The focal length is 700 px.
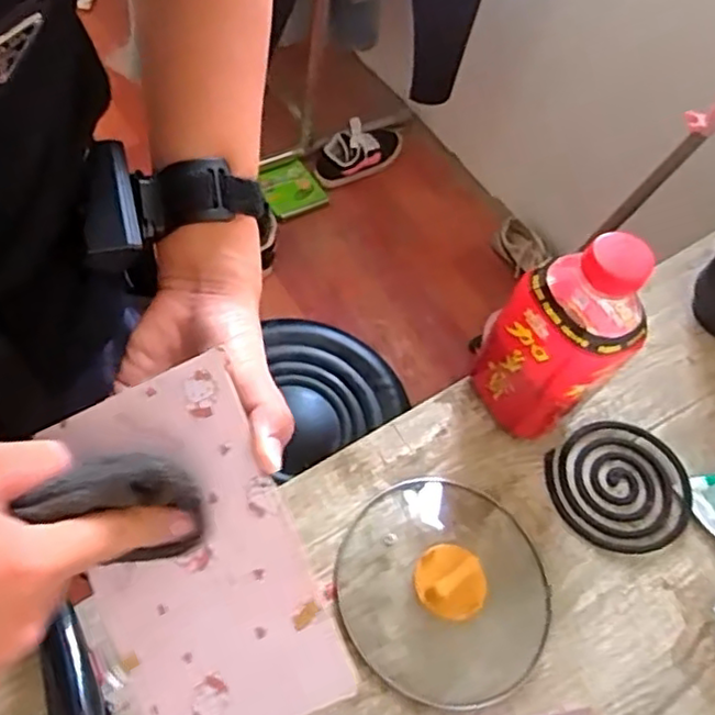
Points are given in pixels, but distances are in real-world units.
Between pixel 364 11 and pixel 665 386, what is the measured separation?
3.885ft

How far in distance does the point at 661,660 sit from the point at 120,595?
1.381 feet

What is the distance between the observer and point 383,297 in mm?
1587

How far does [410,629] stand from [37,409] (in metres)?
0.322

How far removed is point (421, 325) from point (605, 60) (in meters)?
0.622

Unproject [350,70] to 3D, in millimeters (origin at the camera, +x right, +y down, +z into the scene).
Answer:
(-23, -782, 1853)

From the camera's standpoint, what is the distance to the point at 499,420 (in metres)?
0.629

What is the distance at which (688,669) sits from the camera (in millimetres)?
569

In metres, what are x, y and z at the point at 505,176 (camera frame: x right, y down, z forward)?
(0.329, -0.420, 1.625)

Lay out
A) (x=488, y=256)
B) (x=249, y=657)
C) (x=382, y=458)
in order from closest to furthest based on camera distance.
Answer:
(x=249, y=657)
(x=382, y=458)
(x=488, y=256)

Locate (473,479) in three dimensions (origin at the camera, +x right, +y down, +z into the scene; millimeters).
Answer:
(92, 97, 612)

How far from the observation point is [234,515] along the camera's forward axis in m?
0.319

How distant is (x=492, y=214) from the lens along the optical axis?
1649 mm

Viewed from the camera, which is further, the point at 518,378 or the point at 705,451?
the point at 705,451

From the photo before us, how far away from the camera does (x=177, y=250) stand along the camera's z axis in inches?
14.89

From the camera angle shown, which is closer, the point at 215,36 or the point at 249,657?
the point at 249,657

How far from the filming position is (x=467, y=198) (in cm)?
169.7

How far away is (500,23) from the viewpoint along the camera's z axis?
148.5 centimetres

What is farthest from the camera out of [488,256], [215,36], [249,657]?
[488,256]

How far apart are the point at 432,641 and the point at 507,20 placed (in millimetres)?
1321

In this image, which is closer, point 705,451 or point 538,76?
point 705,451

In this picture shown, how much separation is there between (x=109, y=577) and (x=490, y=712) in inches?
12.80

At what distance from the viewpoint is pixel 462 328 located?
152.8cm
